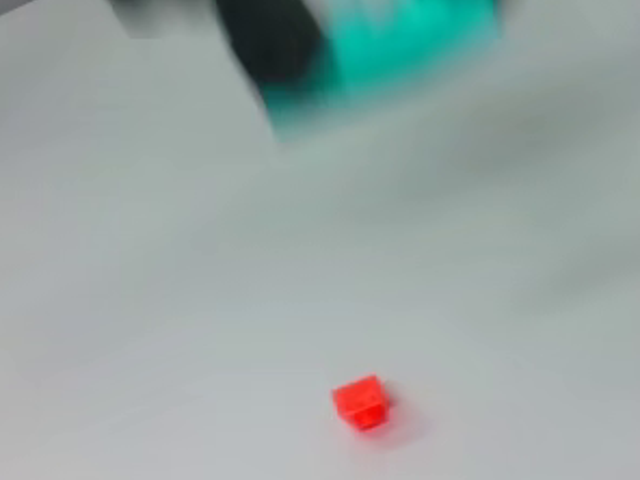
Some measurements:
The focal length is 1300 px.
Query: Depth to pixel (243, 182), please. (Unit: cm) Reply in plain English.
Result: The camera is separated from pixel (243, 182) by 54.8cm.
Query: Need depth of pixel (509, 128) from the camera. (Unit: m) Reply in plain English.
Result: Measured from the camera, pixel (509, 128) is 0.511m away.
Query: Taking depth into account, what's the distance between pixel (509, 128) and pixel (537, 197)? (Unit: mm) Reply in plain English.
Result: Pixel (509, 128) and pixel (537, 197) are 45mm apart.
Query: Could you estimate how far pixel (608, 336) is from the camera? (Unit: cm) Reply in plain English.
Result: The estimated depth of pixel (608, 336) from the camera is 42.0cm.
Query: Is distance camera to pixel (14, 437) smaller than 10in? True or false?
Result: False
